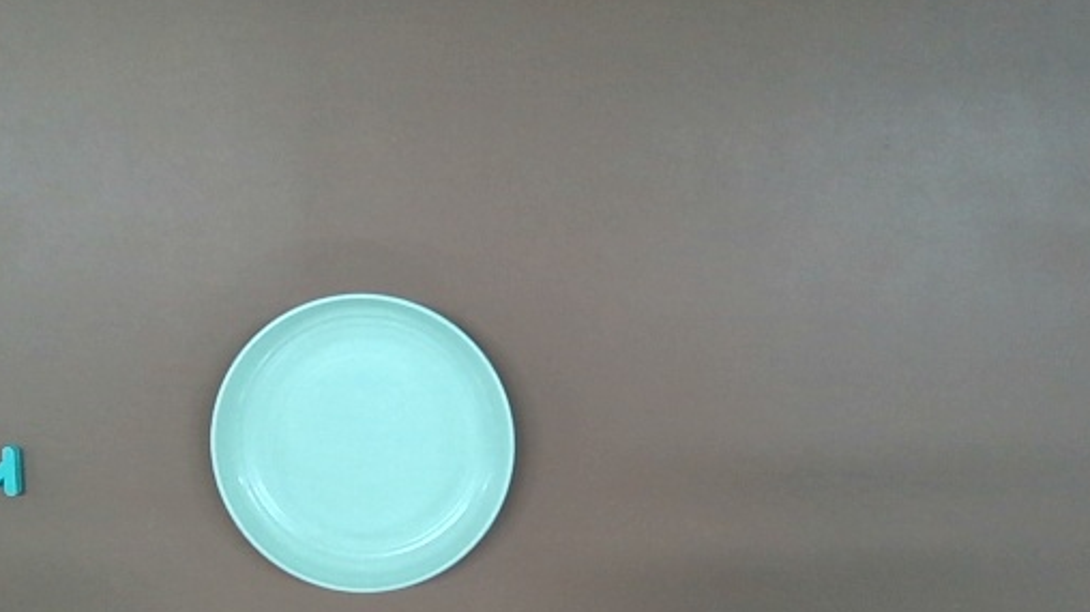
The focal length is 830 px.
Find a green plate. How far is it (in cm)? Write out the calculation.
Position in the image: (361, 443)
Edge pixels: (211, 444), (516, 444)
Span in the image = 516 - 211 = 305 px
True span ~ 19.8 cm
Distance from the camera = focal length * true span / span in the image = 830 * 19.8 / 305 = 53.9 cm
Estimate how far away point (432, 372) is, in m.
0.550
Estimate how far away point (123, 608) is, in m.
0.592
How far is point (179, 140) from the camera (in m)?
0.536
